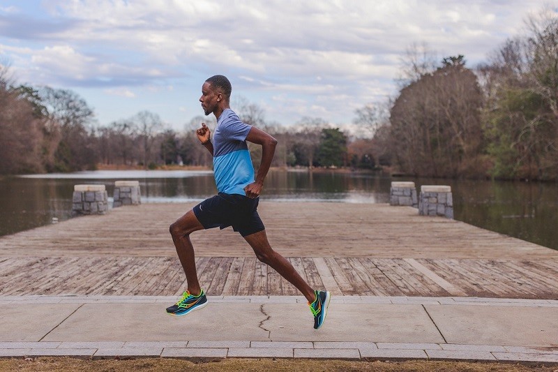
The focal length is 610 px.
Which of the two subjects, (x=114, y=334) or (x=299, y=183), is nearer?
(x=114, y=334)

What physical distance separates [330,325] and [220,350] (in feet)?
3.14

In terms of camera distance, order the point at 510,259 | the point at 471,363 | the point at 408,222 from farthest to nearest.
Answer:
1. the point at 408,222
2. the point at 510,259
3. the point at 471,363

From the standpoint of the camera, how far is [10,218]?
1794 centimetres

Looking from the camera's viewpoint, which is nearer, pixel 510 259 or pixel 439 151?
pixel 510 259

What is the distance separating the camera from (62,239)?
10125mm

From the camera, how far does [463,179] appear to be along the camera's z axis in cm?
5119

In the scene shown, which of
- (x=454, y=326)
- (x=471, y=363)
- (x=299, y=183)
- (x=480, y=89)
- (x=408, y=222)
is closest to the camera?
(x=471, y=363)

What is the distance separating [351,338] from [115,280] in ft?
10.5

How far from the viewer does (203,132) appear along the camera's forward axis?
4.77m

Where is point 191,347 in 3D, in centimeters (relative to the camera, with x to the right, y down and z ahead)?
(-55, 101, 381)

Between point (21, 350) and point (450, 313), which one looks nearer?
point (21, 350)

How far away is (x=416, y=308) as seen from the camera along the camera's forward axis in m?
4.86

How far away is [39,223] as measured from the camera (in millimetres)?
16141

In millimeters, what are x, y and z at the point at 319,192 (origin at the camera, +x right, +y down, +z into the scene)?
(2121, 369, 32188)

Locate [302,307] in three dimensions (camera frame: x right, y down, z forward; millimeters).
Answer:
(188, 977, 4898)

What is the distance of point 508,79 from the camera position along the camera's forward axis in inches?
1682

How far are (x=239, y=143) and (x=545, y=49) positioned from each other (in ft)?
121

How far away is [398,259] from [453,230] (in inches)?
159

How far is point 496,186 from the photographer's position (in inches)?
1517

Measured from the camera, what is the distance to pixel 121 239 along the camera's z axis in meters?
10.2

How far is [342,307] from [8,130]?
48953 millimetres

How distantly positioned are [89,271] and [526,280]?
483 cm
